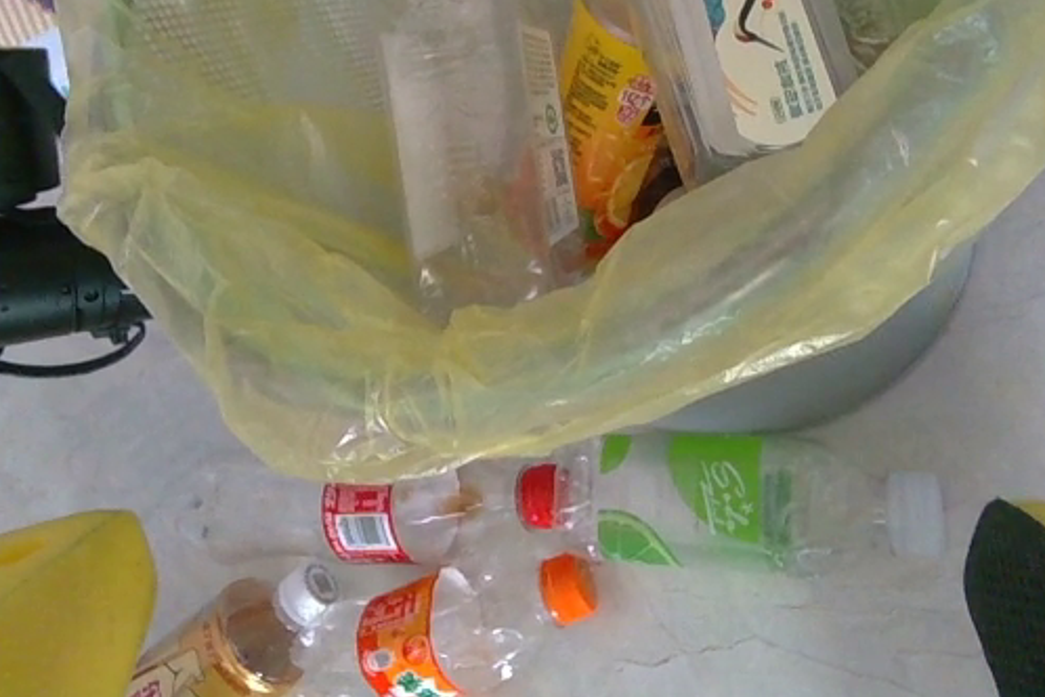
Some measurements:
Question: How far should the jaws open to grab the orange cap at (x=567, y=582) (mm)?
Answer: 25 mm

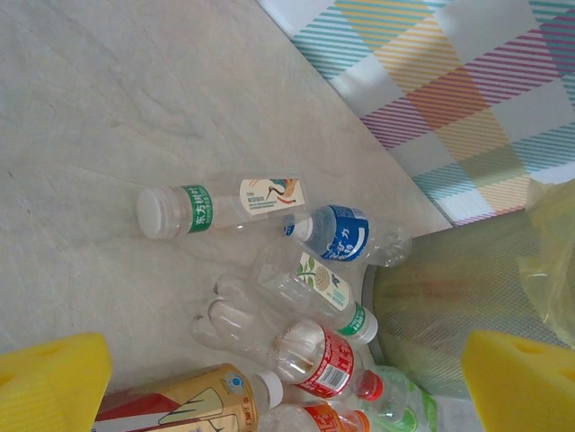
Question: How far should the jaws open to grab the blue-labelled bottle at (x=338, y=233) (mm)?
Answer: 62 mm

